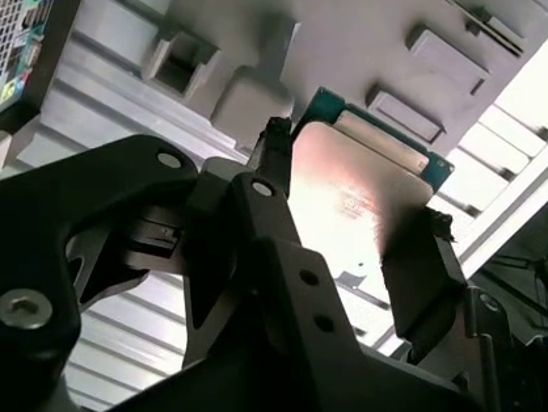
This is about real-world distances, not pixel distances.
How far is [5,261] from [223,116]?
0.167 meters

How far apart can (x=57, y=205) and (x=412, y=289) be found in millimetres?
87

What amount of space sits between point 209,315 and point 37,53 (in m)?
0.309

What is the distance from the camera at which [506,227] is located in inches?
16.38

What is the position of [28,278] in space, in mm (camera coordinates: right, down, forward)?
(-32, 10, 70)

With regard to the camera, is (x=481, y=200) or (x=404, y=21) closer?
(x=404, y=21)

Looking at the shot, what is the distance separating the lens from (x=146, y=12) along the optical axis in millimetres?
355

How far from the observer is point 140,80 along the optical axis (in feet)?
1.245

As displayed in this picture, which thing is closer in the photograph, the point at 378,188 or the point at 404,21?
the point at 378,188

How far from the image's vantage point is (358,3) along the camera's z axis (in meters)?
0.333

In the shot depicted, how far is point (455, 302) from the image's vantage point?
4.67 inches

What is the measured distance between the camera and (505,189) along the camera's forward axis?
399mm

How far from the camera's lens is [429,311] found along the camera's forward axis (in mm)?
123

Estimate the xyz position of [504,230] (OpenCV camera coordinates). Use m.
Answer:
(0.191, 0.020, 0.418)

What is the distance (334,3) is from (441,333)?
26.9cm

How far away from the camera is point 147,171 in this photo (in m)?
0.102

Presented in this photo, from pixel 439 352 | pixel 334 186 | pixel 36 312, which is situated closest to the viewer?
pixel 36 312

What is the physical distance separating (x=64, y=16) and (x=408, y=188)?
0.934ft

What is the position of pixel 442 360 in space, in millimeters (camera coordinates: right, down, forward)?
(36, 33, 108)

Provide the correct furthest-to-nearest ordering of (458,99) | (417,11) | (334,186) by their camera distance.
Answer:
(458,99) > (417,11) > (334,186)

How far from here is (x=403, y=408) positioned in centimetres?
7.6

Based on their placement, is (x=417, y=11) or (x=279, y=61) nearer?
(x=279, y=61)

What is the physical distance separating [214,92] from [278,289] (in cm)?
30.9
